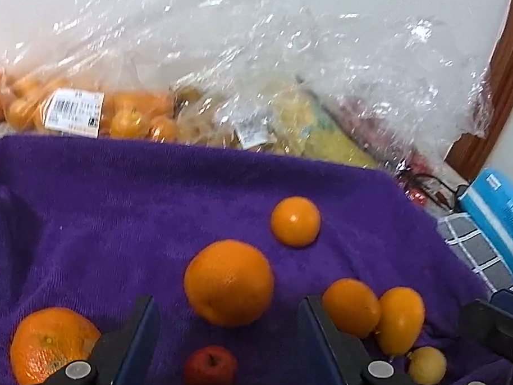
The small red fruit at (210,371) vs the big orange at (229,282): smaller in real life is the small red fruit.
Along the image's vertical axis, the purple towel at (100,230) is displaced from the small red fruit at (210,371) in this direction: up.
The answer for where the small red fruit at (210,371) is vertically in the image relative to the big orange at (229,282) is down.
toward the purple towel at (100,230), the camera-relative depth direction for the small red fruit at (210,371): farther
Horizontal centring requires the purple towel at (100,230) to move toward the right.
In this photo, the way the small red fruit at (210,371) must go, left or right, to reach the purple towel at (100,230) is left.
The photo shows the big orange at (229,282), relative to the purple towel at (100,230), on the right.
